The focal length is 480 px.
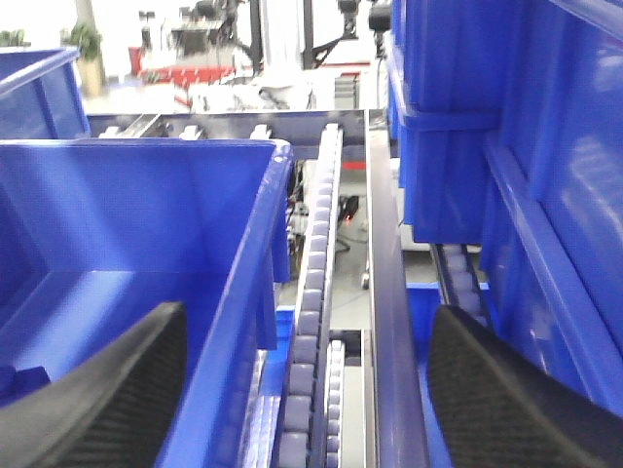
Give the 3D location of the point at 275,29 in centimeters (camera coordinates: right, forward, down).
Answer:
(-16.7, 218.6, -85.5)

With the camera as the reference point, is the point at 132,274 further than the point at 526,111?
Yes

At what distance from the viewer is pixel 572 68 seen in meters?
0.321

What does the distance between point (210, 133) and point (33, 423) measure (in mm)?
1000

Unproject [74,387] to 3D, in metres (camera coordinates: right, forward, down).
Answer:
(-0.041, 0.084, 0.029)

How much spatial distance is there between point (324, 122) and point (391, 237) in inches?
16.99

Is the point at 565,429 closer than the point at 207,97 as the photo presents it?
Yes

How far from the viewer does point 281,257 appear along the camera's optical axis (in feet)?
1.772

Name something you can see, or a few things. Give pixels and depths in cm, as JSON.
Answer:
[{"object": "blue bin", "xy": [146, 215], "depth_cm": 55.3}, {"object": "roller lane", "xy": [316, 292], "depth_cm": 57.4}]

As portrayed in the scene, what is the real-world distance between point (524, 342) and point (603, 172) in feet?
0.655

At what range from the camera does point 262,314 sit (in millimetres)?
437

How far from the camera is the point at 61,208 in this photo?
21.80 inches

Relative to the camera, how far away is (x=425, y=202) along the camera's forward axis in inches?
22.90

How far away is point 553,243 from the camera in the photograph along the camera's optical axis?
34.2 centimetres

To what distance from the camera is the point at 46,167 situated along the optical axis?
527 mm

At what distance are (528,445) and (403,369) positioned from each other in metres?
0.375

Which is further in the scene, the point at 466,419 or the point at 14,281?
the point at 14,281

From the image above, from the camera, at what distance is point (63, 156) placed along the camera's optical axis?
0.519 meters
